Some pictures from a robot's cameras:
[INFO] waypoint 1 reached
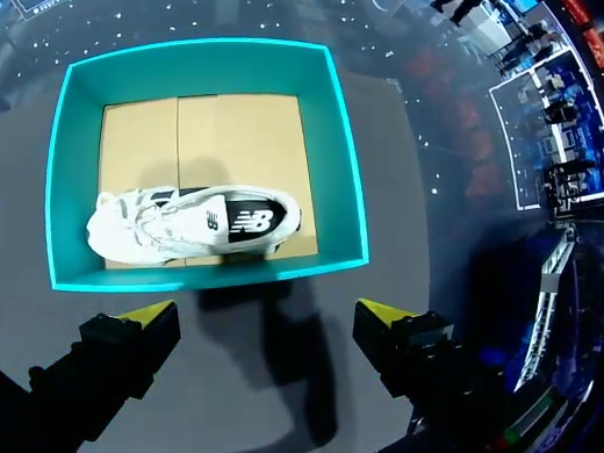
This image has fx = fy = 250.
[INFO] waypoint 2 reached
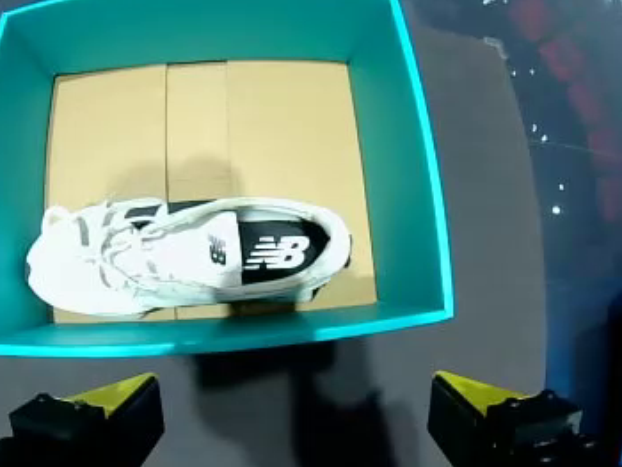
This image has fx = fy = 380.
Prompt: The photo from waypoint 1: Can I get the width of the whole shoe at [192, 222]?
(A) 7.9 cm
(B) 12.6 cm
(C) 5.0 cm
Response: A

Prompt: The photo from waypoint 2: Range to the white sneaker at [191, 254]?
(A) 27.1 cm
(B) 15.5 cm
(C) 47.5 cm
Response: A

